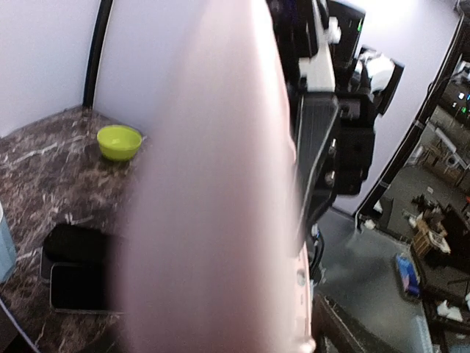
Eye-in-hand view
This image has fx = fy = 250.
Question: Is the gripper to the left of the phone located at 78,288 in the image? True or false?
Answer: False.

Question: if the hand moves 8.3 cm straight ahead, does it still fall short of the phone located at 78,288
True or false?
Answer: True.

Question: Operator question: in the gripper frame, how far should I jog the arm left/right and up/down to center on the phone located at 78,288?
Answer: Left by 21.3 cm and down by 17.1 cm.

